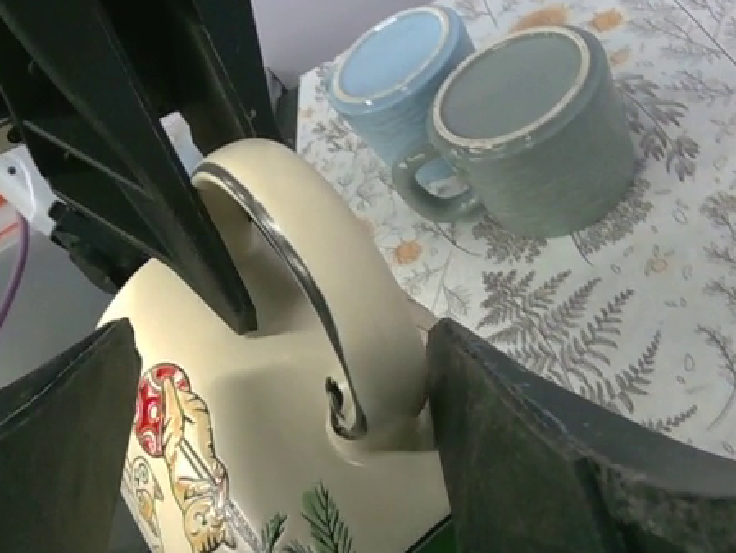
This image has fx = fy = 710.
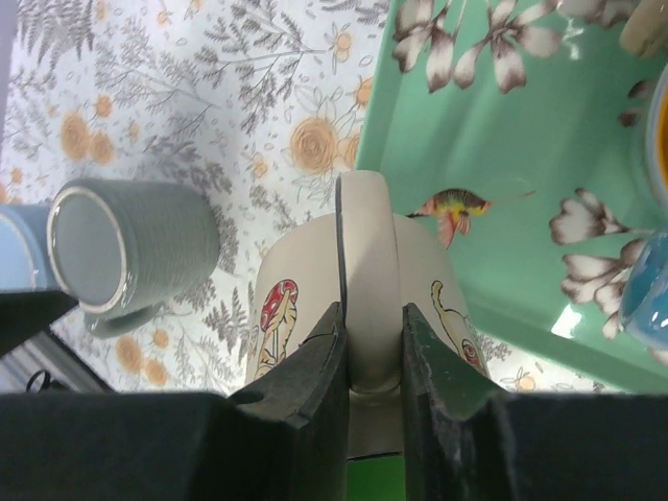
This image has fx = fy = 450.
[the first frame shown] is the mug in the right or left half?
right
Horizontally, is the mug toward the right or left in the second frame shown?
left
